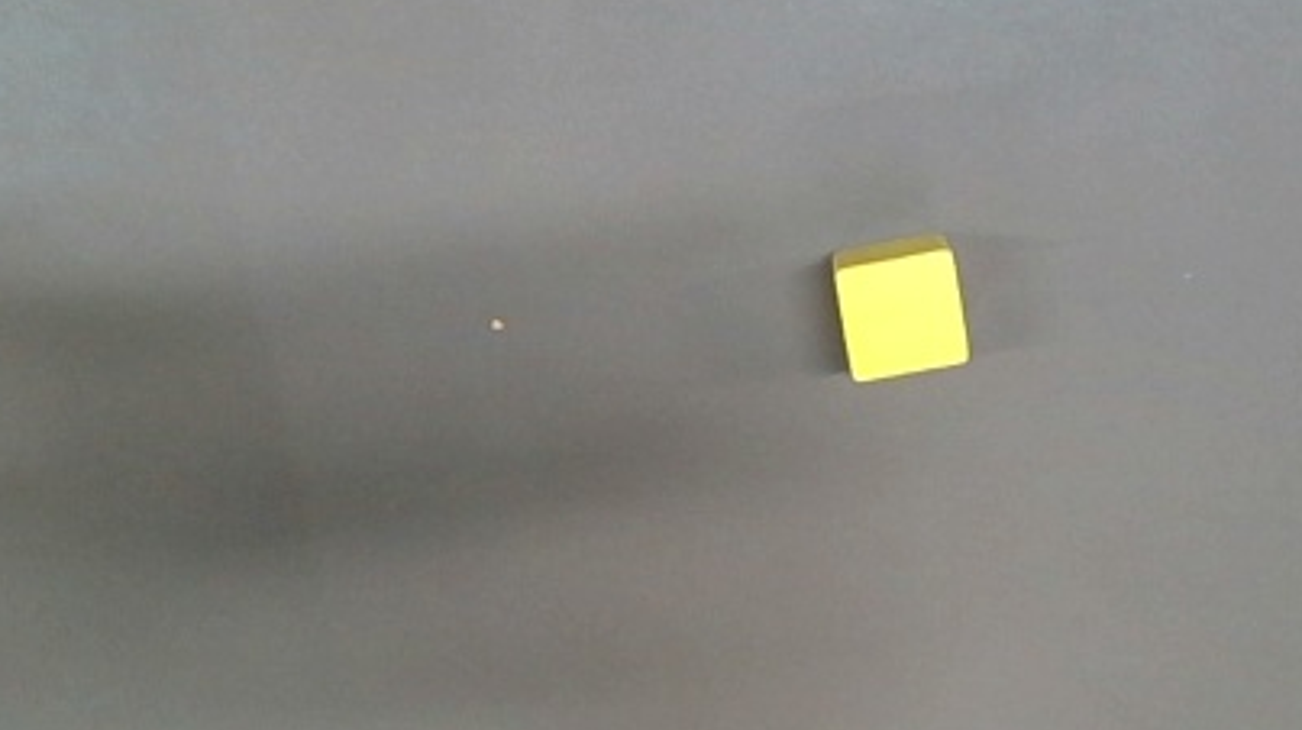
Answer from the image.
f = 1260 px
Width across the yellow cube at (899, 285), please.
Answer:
53 millimetres
